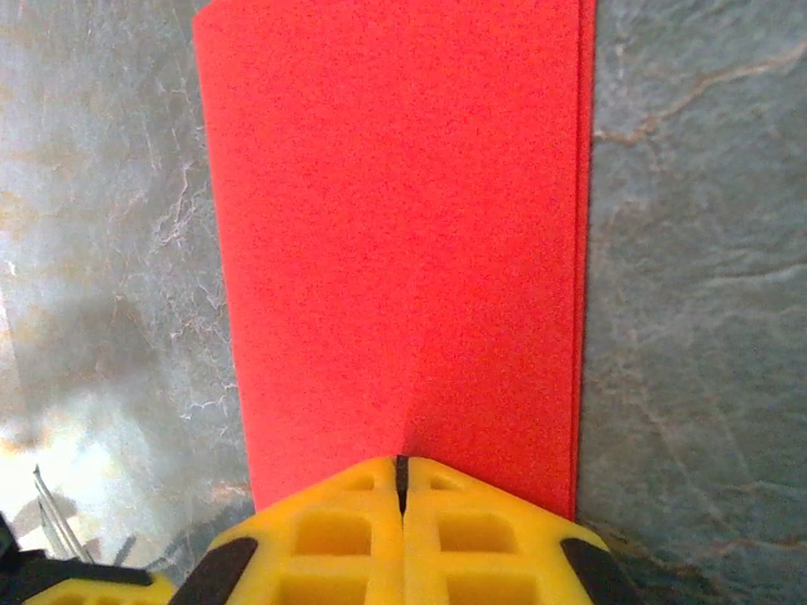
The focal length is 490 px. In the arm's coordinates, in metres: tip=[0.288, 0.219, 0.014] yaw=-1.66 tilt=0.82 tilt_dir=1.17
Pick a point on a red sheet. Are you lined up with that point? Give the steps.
Red sheet: pixel (399, 144)
Spot straight below the gripper: (414, 481)
Error right in the image ≈ -0.003 m
Error up in the image ≈ 0.062 m
Image right, in the arm's axes = (cos(yaw), sin(yaw)) = (cos(-1.66), sin(-1.66)) = (-0.089, -0.996)
Image up, in the arm's axes = (-sin(yaw), cos(yaw)) = (0.996, -0.089)
Move = error right × image right + error up × image up = -0.003 × (-0.089, -0.996) + 0.062 × (0.996, -0.089) = (0.062, -0.003) m
Target = tip + move = (0.288, 0.219) + (0.062, -0.003) = (0.350, 0.216) m
Distance to move = √(0.062² + (-0.003)²) = 0.062 m
Lined up (within 0.02 m)? 0.062 ≥ 0.02, so no
